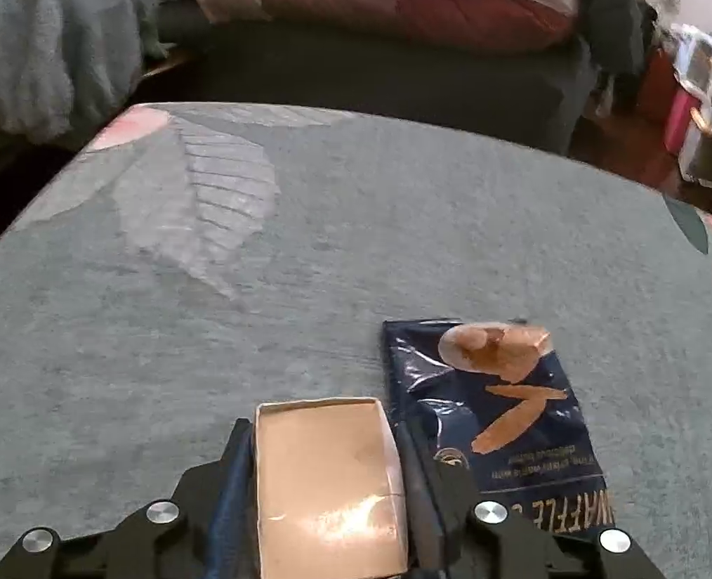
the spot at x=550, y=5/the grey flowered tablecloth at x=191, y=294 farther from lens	the spot at x=550, y=5
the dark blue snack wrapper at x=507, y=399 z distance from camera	5.0 inches
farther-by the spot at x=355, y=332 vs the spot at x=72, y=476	2.1 inches
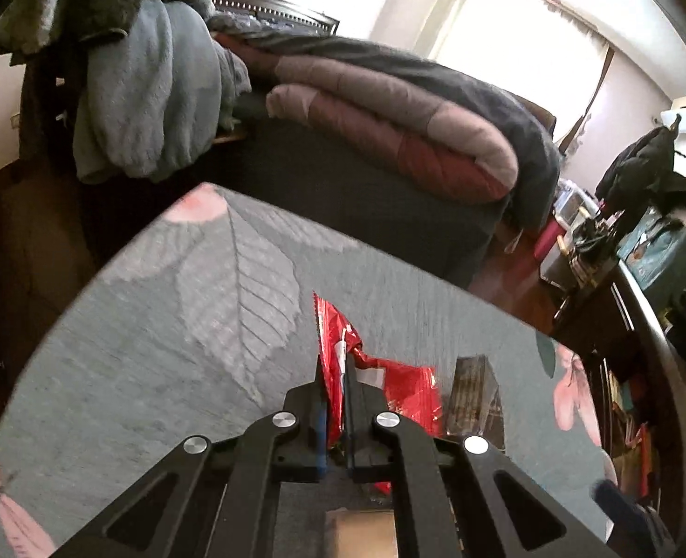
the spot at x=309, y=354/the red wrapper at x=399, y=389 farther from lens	the spot at x=309, y=354
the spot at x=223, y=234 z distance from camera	9.1 inches
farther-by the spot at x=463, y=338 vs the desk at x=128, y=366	4.7 inches
